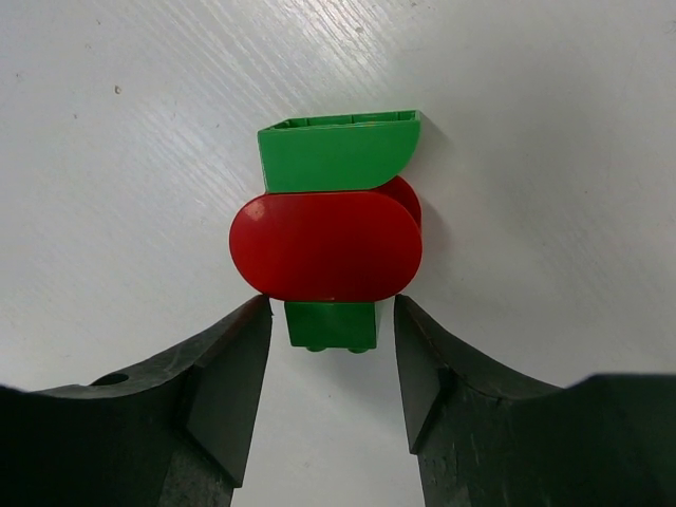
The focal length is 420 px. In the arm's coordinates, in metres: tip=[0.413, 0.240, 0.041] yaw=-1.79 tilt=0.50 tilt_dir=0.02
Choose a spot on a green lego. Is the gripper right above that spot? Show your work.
Green lego: pixel (349, 152)
Spot straight below the gripper: (330, 303)
Error right in the picture ≈ 0.009 m
Error up in the picture ≈ 0.056 m
Picture right, in the arm's axes = (cos(yaw), sin(yaw)) = (cos(-1.79), sin(-1.79)) = (-0.217, -0.976)
Picture up, in the arm's axes = (-sin(yaw), cos(yaw)) = (0.976, -0.217)
Move = error right · picture right + error up · picture up = 0.009 · (-0.217, -0.976) + 0.056 · (0.976, -0.217) = (0.053, -0.021) m
New position = tip + move = (0.413, 0.240) + (0.053, -0.021) = (0.466, 0.219) m
Length of the move = √(0.053² + (-0.021)²) = 0.057 m
Lined up (within 0.02 m)? 0.057 ≥ 0.02, so no
